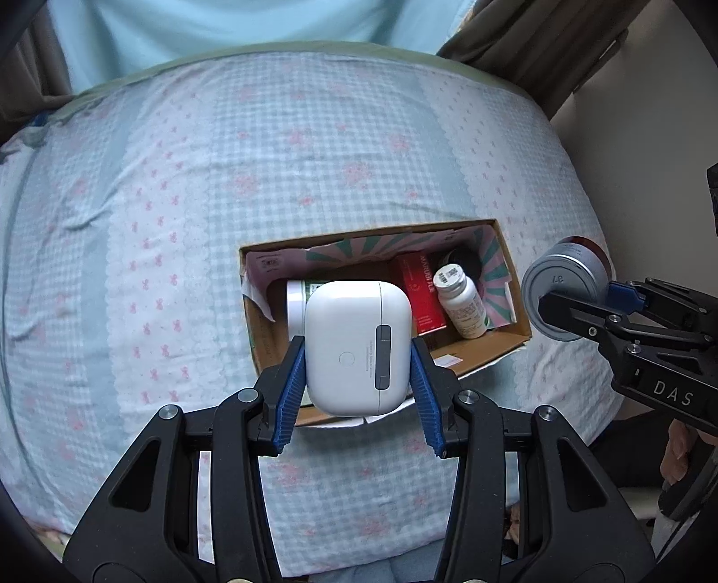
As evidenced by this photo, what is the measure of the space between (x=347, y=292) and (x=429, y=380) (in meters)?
0.044

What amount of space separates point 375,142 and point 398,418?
1.415ft

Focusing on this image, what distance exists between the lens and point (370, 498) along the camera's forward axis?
28.9 cm

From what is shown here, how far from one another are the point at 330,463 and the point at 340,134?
1.629ft

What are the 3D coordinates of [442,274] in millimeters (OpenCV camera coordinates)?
(103, -1, 332)

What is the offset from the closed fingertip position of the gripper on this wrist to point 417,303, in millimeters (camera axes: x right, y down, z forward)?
(73, 1, 211)

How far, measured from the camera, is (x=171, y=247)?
317mm

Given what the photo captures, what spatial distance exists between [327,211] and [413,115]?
0.286m

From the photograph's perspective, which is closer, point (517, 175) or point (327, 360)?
point (327, 360)

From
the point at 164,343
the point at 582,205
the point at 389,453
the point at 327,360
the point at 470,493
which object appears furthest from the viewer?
the point at 582,205

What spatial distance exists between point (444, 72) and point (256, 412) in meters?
0.765

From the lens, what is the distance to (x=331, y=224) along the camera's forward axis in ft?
1.249

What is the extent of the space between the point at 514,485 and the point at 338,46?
996mm

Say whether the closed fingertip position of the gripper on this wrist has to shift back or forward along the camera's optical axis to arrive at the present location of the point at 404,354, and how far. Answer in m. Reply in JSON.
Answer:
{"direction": "back", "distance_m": 0.029}

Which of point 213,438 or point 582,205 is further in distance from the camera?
point 582,205

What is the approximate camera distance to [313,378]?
3.87 inches

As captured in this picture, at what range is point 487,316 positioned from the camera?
0.352m

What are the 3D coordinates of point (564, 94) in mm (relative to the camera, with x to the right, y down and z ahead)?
(741, -653, 624)

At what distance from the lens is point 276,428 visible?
0.221 ft

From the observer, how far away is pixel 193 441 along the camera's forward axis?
60 millimetres

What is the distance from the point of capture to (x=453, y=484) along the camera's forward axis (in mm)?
313

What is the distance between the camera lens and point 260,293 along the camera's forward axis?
289 millimetres

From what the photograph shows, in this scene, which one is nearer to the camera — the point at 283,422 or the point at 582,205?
the point at 283,422

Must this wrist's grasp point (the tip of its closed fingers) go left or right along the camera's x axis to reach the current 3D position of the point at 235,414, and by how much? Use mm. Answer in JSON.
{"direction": "left", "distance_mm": 35}

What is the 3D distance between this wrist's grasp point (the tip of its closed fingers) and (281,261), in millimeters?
185

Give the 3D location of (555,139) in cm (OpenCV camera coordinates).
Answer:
(60.8, -42.0, 61.8)

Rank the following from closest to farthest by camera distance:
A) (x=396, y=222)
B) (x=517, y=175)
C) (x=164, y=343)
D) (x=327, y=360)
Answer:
(x=327, y=360)
(x=164, y=343)
(x=396, y=222)
(x=517, y=175)
